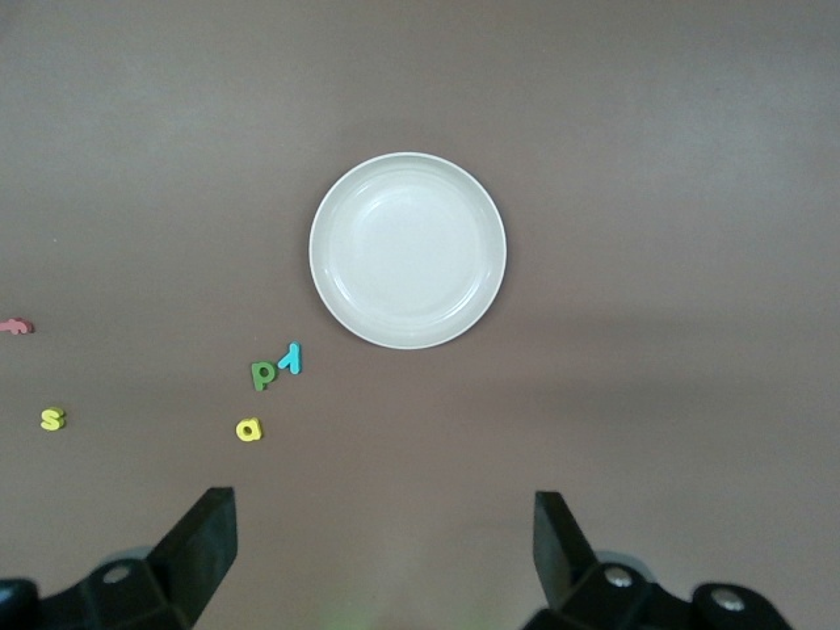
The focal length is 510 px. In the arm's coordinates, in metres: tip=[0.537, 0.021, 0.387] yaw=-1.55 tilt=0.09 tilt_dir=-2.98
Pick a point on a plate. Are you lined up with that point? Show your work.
Plate: at (407, 239)
Going straight down, the gripper lands at: (404, 300)
Gap right in the image ~ 0.004 m
Gap up in the image ~ 0.065 m
Image right, in the arm's axes = (cos(yaw), sin(yaw)) = (cos(-1.55), sin(-1.55)) = (0.021, -1.000)
Image up, in the arm's axes = (-sin(yaw), cos(yaw)) = (1.000, 0.021)
Move = gap right * image right + gap up * image up = 0.004 * (0.021, -1.000) + 0.065 * (1.000, 0.021) = (0.065, -0.003) m
New position = tip + move = (0.537, 0.021) + (0.065, -0.003) = (0.602, 0.018) m
Length of the move = sqrt(0.065**2 + (-0.003)**2) = 0.065 m
Lined up (within 0.02 m)? 0.065 >= 0.02, so no
